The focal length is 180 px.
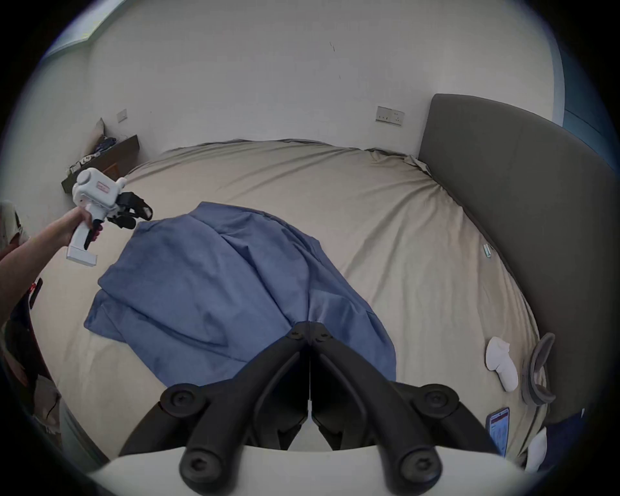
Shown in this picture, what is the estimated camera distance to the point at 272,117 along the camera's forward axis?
0.95 metres

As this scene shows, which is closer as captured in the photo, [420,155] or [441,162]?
[441,162]

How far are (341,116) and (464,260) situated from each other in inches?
40.03

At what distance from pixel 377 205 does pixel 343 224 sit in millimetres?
161

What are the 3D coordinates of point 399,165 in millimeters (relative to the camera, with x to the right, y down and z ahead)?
(506, -467, 889)

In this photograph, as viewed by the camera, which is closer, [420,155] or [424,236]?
[424,236]

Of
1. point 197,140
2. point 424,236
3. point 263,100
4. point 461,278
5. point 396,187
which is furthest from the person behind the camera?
point 197,140

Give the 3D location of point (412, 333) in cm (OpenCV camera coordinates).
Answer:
(17.0, 14.1, 25.5)

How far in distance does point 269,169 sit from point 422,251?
0.61 meters

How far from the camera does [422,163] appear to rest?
88.0 centimetres

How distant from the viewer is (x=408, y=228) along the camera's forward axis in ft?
1.48

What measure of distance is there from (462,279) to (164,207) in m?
0.89

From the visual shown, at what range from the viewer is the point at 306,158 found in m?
0.79

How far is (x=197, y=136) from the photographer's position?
1009mm

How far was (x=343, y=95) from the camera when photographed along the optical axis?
824mm

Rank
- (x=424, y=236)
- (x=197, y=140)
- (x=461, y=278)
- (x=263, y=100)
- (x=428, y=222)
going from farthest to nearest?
1. (x=197, y=140)
2. (x=263, y=100)
3. (x=428, y=222)
4. (x=424, y=236)
5. (x=461, y=278)

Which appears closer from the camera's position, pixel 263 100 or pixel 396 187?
pixel 396 187

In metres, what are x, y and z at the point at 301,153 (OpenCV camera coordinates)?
(-0.045, -0.482, 0.855)

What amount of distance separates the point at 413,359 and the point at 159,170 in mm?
1279

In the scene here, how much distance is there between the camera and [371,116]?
897 millimetres

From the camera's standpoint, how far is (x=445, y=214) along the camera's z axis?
1.758 ft

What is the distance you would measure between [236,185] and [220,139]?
80.6 cm

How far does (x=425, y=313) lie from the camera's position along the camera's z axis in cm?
27.9
